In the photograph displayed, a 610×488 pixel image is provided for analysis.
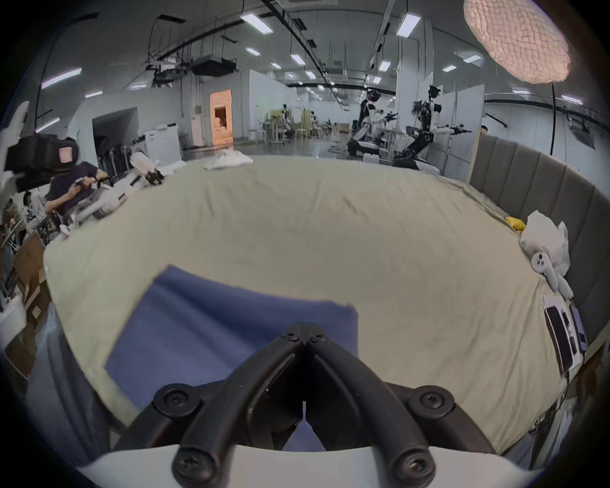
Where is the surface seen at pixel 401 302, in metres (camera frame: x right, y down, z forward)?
(0.120, 0.073, 0.203)

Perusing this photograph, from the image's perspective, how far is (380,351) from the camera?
155 mm

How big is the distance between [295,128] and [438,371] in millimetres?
7024

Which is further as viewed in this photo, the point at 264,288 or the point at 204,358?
the point at 264,288

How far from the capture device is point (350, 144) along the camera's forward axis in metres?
3.569

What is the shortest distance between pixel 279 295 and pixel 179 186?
2.060 feet

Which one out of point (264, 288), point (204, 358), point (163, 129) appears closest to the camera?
point (204, 358)

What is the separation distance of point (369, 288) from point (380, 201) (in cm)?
30.6

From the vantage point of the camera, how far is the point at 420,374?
127 millimetres

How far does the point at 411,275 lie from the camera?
241 mm

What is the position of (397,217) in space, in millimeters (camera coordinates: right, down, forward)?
(209, -60, 385)

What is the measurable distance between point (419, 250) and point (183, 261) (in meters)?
0.396

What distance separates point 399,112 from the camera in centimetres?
398.9

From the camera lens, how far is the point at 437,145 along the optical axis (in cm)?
272.4

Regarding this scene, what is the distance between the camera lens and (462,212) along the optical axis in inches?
17.57

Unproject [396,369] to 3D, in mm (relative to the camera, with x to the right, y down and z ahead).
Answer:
(87, 120, 137)

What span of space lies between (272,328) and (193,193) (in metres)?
0.504

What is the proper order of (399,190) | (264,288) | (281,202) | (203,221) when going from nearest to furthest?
(264,288), (203,221), (281,202), (399,190)

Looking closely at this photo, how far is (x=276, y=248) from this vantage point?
0.932ft

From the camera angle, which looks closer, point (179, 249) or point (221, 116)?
point (179, 249)

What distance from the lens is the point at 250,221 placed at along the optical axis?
13.83 inches

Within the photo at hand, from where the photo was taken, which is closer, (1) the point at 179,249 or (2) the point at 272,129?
(1) the point at 179,249

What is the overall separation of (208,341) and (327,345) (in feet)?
0.469
